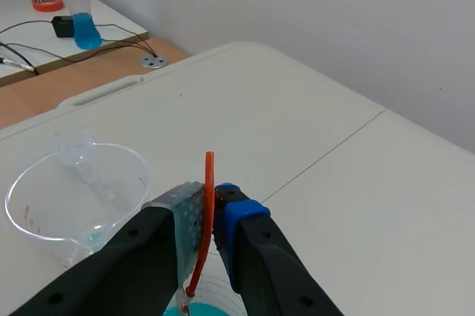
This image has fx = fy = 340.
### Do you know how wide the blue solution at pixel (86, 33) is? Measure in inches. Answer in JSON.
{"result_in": 2.3}

